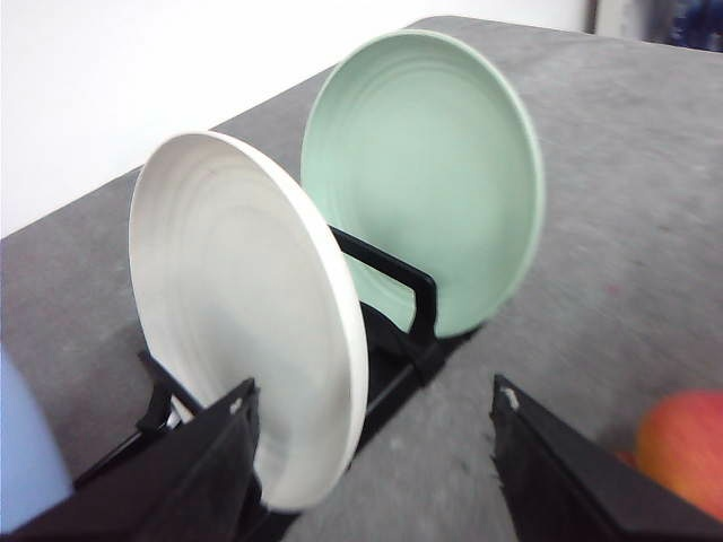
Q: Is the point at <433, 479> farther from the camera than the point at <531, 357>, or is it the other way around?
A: point at <531, 357>
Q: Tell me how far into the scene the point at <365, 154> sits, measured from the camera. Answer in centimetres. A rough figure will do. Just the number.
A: 39
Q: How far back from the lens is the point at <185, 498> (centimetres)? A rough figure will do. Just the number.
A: 8
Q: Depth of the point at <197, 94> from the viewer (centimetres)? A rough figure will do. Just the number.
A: 67
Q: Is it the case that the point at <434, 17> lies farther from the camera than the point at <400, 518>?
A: yes
